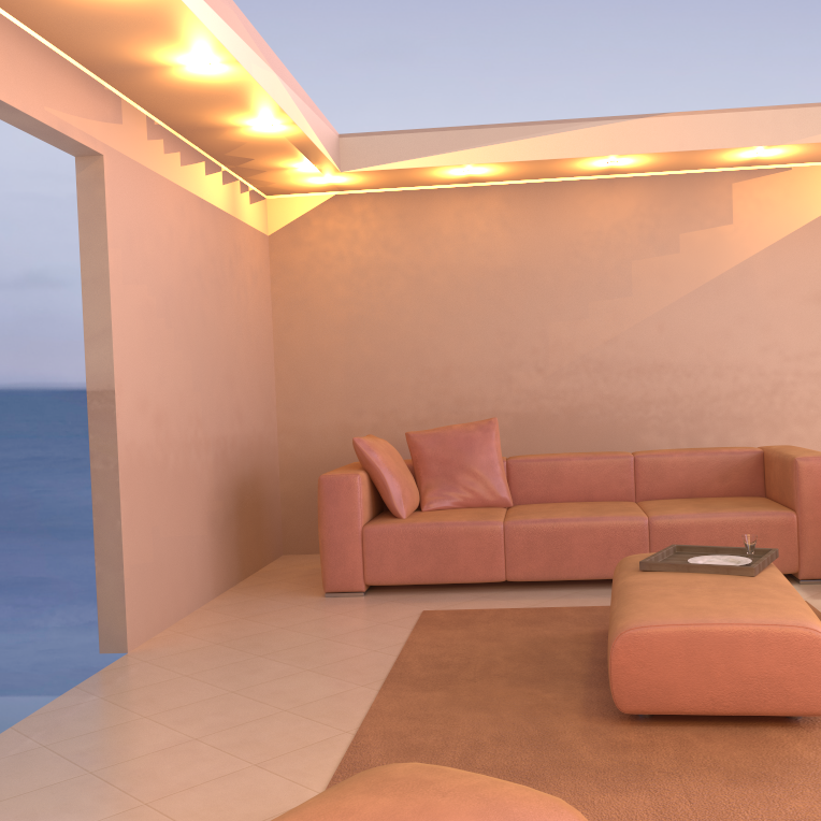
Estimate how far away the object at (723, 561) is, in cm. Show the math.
Edge pixels: (688, 558), (752, 561)
Actual size ≈ 24.6 cm
Size in pixels = √((752 - 688)² + (561 - 558)²) = 64 px
Focal length ≈ 950 px
Distance = focal length × actual size / size in pixels = 950 × 24.6 / 64 = 365.2 cm
